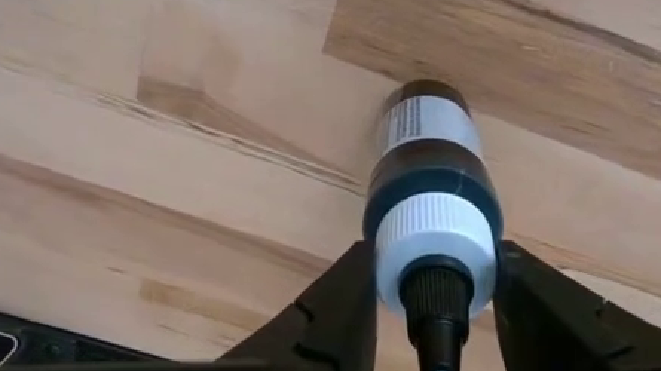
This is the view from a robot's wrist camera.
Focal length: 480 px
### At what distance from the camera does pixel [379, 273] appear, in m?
0.100

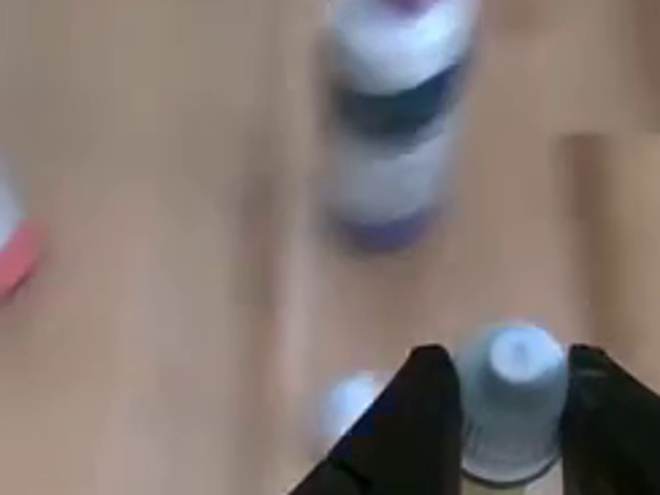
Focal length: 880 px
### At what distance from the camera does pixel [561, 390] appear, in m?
0.093

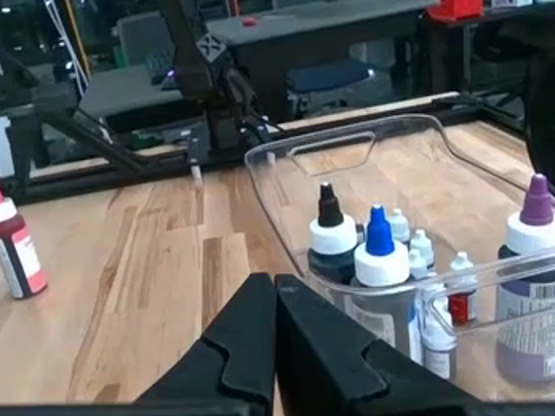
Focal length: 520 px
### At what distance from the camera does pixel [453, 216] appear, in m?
0.518

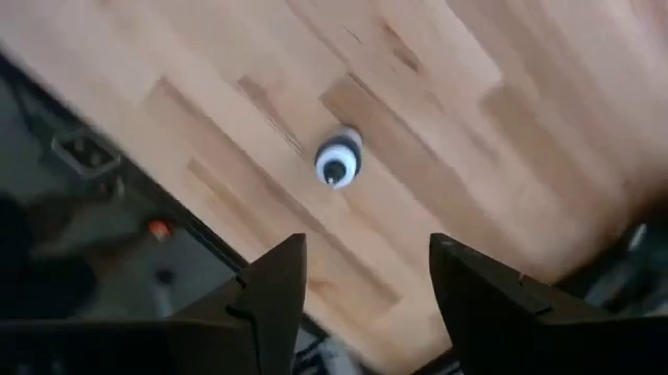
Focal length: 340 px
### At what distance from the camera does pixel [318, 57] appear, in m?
0.302

